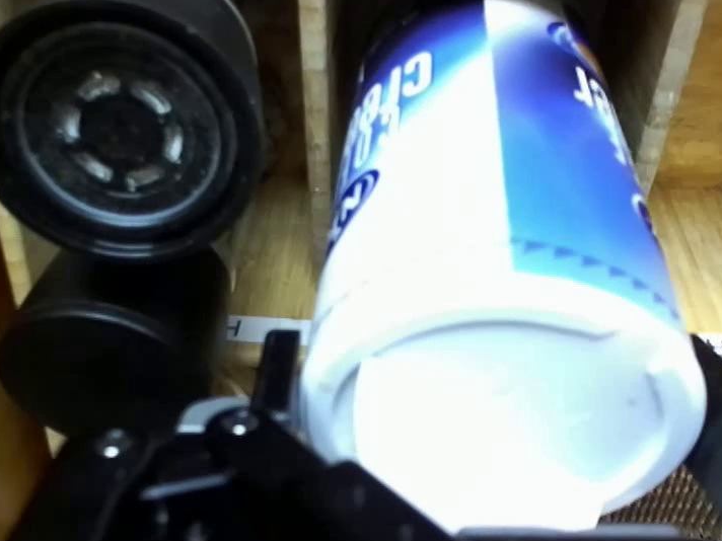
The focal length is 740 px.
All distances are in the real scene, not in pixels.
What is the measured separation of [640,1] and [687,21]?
0.028 metres

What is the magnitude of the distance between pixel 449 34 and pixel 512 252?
0.079 metres

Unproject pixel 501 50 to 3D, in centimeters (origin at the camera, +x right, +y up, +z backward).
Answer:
(3.3, 5.1, -17.5)

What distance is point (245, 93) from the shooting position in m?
0.152

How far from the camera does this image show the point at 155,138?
161 mm

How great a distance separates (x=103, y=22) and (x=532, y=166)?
87mm

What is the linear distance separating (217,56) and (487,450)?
0.302 feet

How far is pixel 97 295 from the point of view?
18.7 centimetres

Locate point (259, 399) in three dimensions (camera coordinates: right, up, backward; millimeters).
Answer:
(-18, -22, -127)

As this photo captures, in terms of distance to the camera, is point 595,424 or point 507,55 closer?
point 595,424

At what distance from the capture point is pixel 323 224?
9.96 inches

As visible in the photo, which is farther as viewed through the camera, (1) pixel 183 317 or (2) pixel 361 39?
(2) pixel 361 39

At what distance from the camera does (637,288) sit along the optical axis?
127 mm

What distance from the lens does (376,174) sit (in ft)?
0.516

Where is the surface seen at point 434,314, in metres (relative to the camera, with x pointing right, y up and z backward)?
(0.012, -0.007, -0.122)

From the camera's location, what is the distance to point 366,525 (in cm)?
8.8

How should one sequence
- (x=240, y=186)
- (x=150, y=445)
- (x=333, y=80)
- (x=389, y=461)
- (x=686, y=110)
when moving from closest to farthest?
1. (x=150, y=445)
2. (x=389, y=461)
3. (x=240, y=186)
4. (x=333, y=80)
5. (x=686, y=110)

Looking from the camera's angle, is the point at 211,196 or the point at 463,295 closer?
the point at 463,295

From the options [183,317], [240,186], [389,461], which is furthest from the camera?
[183,317]

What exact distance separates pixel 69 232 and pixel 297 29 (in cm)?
14.8

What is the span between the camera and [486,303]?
0.121 m

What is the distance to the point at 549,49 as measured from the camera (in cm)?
18.0

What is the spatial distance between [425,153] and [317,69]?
0.077 metres
